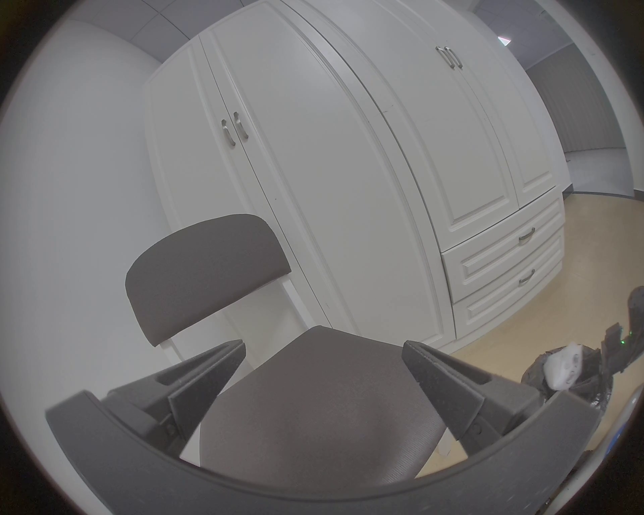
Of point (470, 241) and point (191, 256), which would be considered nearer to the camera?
point (191, 256)

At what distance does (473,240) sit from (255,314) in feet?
2.439

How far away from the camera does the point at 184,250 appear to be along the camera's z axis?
12.76 inches

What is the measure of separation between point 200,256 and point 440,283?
2.170 ft

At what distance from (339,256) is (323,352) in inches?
10.16

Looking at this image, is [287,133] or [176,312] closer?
[176,312]

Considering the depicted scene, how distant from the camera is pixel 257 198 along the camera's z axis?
0.468 m

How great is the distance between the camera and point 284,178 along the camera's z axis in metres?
0.448

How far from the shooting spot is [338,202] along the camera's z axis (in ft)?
1.481

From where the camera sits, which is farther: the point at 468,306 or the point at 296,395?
the point at 468,306

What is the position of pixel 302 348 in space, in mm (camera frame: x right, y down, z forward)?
(-44, 205, 367)

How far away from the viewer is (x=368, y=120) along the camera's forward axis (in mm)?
391

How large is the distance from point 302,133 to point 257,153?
14.0 centimetres

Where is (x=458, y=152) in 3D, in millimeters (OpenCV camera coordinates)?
(408, -315, 383)

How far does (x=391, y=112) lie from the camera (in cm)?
37.7

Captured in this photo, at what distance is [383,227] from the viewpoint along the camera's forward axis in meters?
0.456

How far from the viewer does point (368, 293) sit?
19.84 inches

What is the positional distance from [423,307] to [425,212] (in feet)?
0.974

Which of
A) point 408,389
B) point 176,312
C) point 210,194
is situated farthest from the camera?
point 210,194

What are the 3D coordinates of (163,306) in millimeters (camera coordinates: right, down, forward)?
(-327, 100, 275)

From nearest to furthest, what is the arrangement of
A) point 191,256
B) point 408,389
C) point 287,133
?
point 408,389 → point 191,256 → point 287,133

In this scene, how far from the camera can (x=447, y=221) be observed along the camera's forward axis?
0.434 m

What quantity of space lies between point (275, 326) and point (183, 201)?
1.766ft
